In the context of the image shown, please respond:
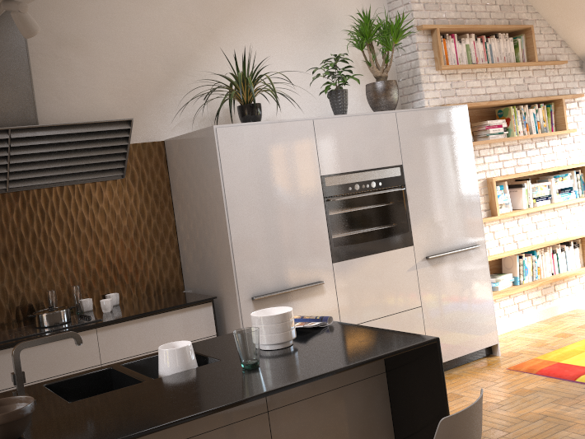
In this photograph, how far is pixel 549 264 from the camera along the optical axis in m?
7.02

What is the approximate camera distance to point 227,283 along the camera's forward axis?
4.64m

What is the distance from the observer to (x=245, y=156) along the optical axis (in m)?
4.62

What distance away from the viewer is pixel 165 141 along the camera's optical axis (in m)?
5.15

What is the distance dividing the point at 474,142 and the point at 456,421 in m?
4.50

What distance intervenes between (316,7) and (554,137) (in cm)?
275

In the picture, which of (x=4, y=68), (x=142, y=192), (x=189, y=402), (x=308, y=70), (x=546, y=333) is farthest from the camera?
(x=546, y=333)

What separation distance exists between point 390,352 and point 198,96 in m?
3.10

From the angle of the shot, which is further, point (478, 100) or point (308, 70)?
point (478, 100)

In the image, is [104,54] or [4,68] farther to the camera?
[104,54]

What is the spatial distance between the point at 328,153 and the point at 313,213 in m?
0.43

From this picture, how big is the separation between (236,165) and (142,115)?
0.94 meters

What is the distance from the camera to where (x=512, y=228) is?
668 cm

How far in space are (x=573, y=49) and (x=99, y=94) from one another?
480 centimetres

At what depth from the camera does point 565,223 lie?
710 centimetres

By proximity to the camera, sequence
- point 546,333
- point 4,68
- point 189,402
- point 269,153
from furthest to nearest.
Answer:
point 546,333, point 269,153, point 4,68, point 189,402

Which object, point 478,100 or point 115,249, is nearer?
point 115,249

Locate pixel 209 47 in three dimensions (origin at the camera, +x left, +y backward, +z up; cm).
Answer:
(62, -538, 128)

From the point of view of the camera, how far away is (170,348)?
123 inches

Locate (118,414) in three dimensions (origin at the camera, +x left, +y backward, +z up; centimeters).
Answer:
(57, -243, -64)

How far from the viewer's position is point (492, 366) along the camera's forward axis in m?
5.59

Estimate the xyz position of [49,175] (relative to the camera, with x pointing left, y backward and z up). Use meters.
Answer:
(1.54, -4.60, 0.28)

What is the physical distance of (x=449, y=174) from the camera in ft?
18.3
